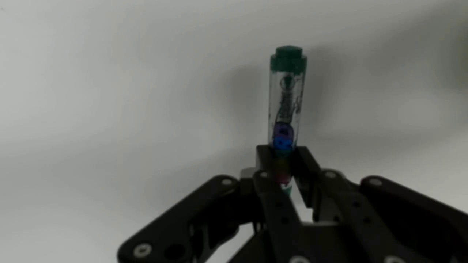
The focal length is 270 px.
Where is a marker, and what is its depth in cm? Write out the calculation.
Location: (287, 91)
Opposite edges: (268, 118), (299, 120)
Size in pixels = √((299 − 268)² + (120 − 118)²) = 31 px
Actual size ≈ 1.8 cm
Depth = focal length × actual size ÷ size in pixels = 270 × 1.8 ÷ 31 = 15.7 cm
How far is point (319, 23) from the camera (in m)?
0.166
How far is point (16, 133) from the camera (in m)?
0.202
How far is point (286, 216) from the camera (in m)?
0.091
